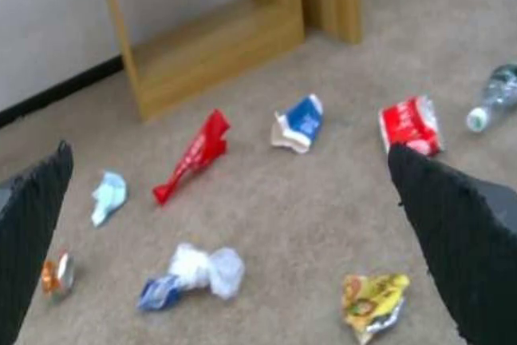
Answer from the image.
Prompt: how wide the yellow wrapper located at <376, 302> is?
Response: That'd be about 7.7 cm.

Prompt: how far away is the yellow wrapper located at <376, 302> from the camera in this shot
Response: It's about 52.5 cm away.

